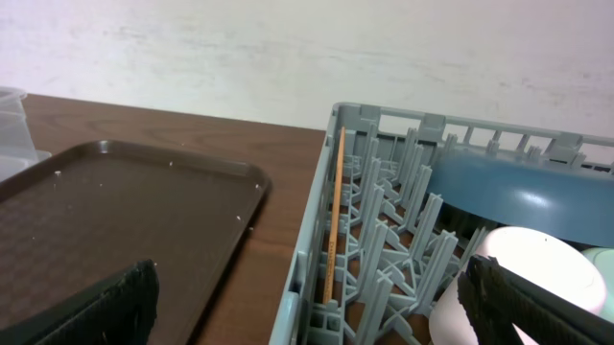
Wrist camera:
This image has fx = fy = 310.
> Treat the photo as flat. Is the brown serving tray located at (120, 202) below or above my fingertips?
Above.
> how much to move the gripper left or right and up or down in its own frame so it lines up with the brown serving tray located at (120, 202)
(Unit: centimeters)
22.4 centimeters to the left and 11.9 centimeters down.
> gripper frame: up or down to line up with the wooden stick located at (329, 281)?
Down.
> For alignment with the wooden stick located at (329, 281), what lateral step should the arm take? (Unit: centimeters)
2.2 centimeters to the right.
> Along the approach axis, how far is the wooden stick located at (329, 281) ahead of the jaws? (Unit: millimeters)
143 millimeters.
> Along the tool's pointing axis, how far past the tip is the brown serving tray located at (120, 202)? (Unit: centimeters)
25.1 centimeters.
